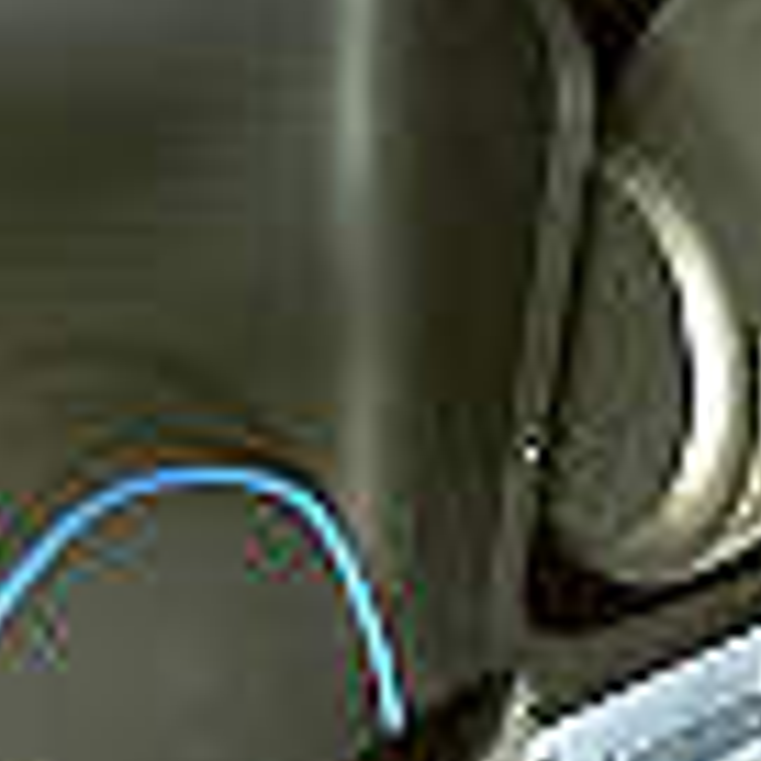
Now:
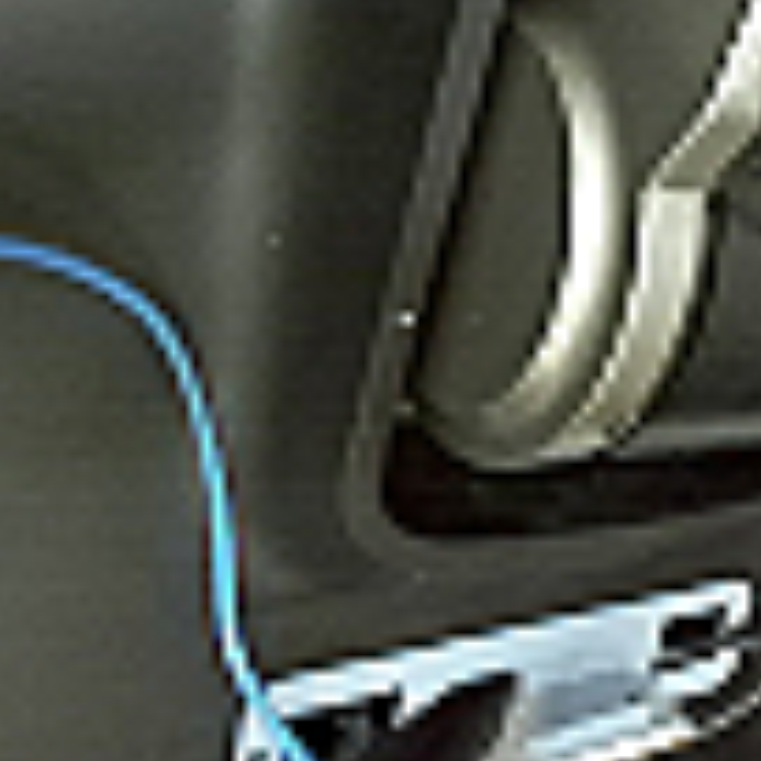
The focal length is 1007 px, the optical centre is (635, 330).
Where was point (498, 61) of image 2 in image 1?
[588, 204]
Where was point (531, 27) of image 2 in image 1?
[621, 176]
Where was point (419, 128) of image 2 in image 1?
[523, 284]
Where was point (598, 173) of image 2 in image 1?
[711, 316]
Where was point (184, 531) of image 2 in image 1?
[349, 671]
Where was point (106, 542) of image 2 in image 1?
[284, 699]
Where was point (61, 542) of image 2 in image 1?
[246, 709]
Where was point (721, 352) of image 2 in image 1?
out of view
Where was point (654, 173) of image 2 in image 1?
out of view
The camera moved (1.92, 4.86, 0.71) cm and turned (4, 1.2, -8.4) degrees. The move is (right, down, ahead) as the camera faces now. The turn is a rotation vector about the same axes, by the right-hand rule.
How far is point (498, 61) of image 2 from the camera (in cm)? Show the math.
Same point in image 1: (588, 204)
Lens distortion: small
Without the rotation = (588, 204) rotated by (-4, -1.2, 8.4) degrees = (581, 268)
Parallax in y = 268 - 61 = 207 px
Pixels from centre = 268 - 330 = -62 px
Depth = (focal length * move down - pixels from centre * move ahead) / parallax = (1007 * 4.86 - (-62) * 0.71) / 207 = (4894.02 - (-44.02)) / 207 = 4938.04 / 207 = 23.9 cm
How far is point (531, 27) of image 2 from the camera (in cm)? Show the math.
Same point in image 1: (621, 176)
Lens distortion: small
Without the rotation = (621, 176) rotated by (-4, -1.2, 8.4) degrees = (618, 245)
Parallax in y = 245 - 27 = 218 px
Pixels from centre = 245 - 330 = -85 px
Depth = (focal length * move down - pixels from centre * move ahead) / parallax = (1007 * 4.86 - (-85) * 0.71) / 218 = (4894.02 - (-60.35)) / 218 = 4954.37 / 218 = 22.7 cm
